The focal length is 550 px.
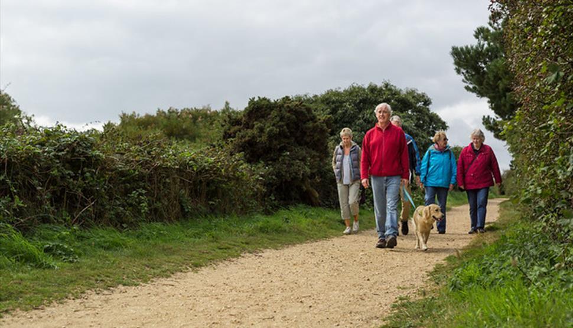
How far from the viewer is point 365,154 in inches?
381

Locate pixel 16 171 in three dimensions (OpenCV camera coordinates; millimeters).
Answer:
(-3989, 109, 8125)

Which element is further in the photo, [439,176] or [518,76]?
[439,176]

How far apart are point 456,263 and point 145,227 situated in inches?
204

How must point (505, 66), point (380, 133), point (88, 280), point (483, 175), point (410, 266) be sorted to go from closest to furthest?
point (88, 280) < point (410, 266) < point (380, 133) < point (483, 175) < point (505, 66)

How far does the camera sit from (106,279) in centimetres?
653

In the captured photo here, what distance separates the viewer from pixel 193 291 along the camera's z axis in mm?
6316

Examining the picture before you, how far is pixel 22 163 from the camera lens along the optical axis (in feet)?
26.8

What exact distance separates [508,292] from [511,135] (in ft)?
37.3

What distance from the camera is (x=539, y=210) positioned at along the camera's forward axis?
541 cm

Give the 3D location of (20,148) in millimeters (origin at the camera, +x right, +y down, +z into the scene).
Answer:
(-3928, -222, 8125)

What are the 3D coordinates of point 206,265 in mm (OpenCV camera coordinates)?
(-1148, 1461, 7895)

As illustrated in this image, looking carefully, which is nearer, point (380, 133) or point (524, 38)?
point (524, 38)

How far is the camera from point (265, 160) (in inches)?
592

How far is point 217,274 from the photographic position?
7398 mm

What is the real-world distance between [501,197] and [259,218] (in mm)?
30359

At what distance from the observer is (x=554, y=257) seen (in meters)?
4.90

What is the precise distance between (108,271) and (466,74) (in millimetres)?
21242

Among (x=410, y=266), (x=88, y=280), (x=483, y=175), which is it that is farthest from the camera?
(x=483, y=175)

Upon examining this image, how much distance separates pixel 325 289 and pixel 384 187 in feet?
11.4

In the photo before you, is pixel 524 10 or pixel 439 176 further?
pixel 439 176

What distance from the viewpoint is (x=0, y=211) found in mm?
7496

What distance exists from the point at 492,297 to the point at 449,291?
3.52 feet
